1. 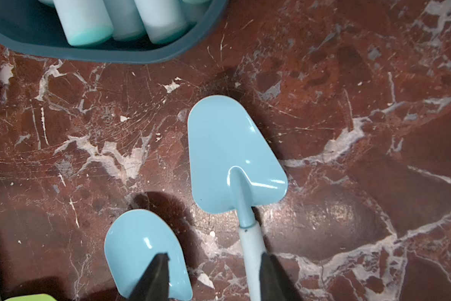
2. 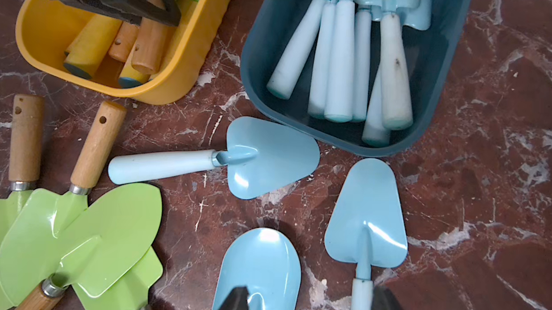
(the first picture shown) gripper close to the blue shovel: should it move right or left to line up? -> left
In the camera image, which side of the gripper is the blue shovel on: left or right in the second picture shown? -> right
